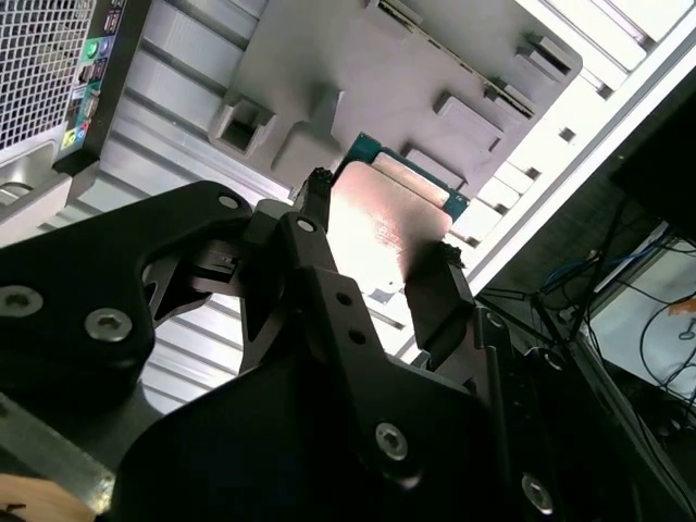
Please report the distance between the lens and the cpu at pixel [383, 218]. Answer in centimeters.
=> 14.6 cm
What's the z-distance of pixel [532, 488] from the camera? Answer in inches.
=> 2.6 in
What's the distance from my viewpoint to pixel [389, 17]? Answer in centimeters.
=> 28.2 cm
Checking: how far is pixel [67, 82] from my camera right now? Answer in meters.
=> 0.274 m
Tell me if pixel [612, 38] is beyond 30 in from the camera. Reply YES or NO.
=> NO
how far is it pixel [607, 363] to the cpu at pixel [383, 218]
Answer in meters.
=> 1.636 m
